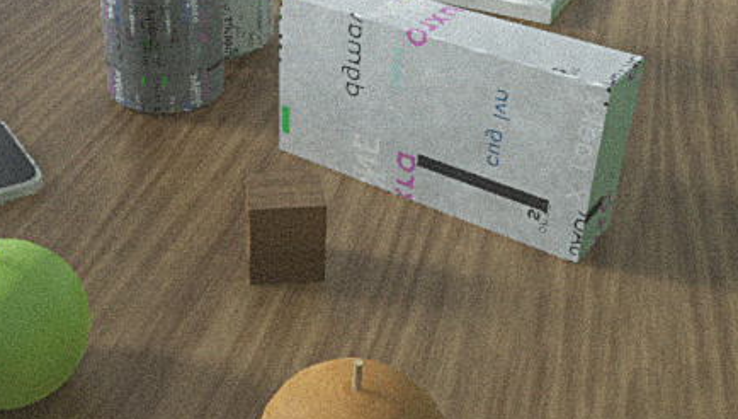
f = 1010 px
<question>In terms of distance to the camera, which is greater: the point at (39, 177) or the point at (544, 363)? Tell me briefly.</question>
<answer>The point at (39, 177), I'd say.</answer>
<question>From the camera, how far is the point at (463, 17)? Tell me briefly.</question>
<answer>Looks like 46.2 cm.</answer>
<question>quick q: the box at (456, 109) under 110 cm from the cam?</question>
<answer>Yes</answer>
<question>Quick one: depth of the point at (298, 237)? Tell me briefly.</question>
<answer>42.0 cm from the camera.</answer>
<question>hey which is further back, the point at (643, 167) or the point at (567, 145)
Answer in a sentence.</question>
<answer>My answer is the point at (643, 167).</answer>
